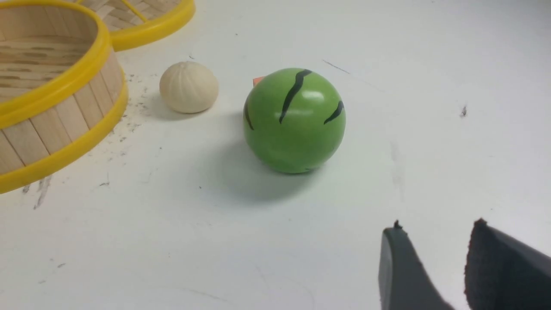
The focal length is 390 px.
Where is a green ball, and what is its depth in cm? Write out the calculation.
Location: (293, 111)
Edges: (257, 156), (330, 83)
Size in pixels = √((330 − 257)² + (156 − 83)²) = 103 px
Real size ≈ 7.3 cm
Distance = focal length × real size / size in pixels = 390 × 7.3 / 103 = 27.6 cm
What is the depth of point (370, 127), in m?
0.342
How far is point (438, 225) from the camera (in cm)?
26.4
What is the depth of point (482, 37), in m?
0.450
